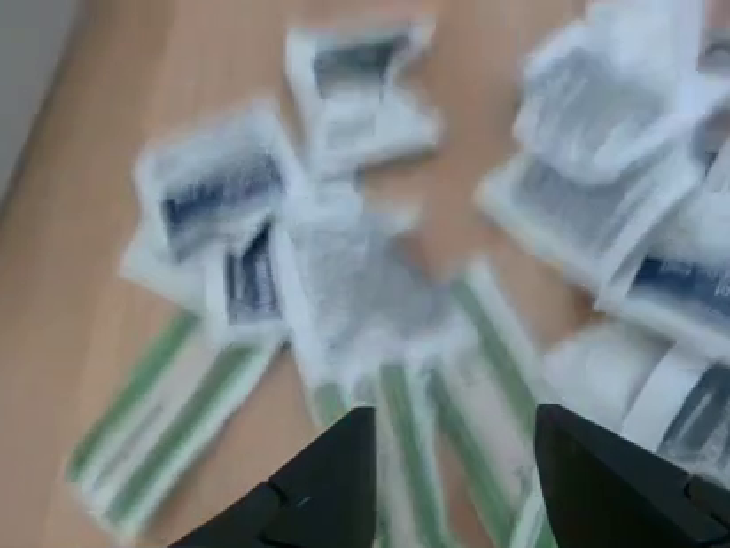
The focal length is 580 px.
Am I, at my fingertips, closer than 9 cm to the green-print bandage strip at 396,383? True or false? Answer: True.
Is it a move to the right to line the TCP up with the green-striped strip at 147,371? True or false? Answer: False.
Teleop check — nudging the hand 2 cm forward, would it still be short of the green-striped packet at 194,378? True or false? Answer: True.
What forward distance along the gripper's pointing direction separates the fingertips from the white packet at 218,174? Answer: Approximately 8.5 cm.
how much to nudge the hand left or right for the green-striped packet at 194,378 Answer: I'd say 6.7 cm left.
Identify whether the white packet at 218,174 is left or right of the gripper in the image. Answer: Left, that's it.
